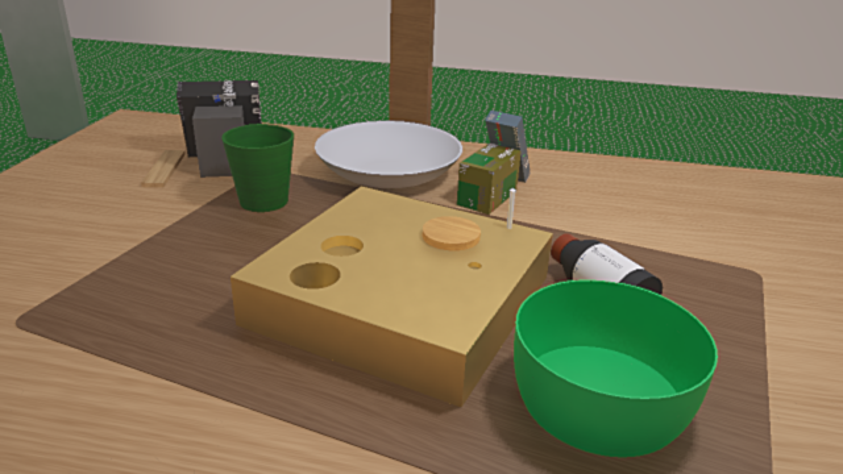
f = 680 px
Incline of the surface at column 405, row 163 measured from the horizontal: 2°
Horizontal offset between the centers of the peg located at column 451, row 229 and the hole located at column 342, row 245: 0.102 m
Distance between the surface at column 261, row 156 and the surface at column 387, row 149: 0.238 m
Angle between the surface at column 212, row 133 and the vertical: 0°
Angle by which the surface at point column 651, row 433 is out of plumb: 9°
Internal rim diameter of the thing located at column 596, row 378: 0.138 m
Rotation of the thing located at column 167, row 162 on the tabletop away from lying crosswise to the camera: 86°
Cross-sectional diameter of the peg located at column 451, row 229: 0.054 m
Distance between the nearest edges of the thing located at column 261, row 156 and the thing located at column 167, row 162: 0.104 m
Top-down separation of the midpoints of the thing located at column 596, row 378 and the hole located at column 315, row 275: 0.242 m
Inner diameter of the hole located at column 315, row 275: 0.042 m
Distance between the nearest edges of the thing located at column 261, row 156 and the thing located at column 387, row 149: 0.043 m
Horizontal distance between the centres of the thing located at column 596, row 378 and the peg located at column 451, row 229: 0.195 m
